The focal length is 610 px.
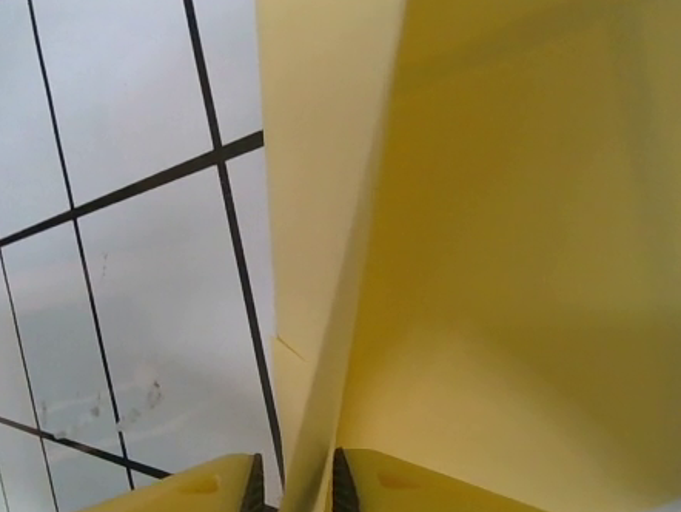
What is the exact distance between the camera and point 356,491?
0.075 metres

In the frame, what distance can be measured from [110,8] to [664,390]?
0.179 metres

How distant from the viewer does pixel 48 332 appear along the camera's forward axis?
0.880 ft

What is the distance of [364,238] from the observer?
12.6 cm

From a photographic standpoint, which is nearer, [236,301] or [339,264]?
[339,264]

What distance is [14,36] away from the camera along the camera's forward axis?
0.783 feet

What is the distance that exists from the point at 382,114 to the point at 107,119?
11.8 centimetres

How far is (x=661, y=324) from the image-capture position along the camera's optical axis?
3.66 inches

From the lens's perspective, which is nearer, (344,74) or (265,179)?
(344,74)

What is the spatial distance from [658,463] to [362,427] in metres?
0.059

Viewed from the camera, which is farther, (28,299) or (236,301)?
(28,299)

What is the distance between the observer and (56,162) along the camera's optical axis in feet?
0.759

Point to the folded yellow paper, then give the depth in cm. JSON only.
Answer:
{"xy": [533, 222], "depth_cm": 10.3}

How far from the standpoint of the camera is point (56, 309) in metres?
0.257

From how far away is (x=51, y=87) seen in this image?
223 millimetres

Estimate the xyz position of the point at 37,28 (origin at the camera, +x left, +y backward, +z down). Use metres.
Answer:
(0.116, -0.223, -0.087)

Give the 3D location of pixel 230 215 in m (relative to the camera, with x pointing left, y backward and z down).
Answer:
(0.029, -0.160, -0.011)

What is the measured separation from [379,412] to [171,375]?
0.092 m
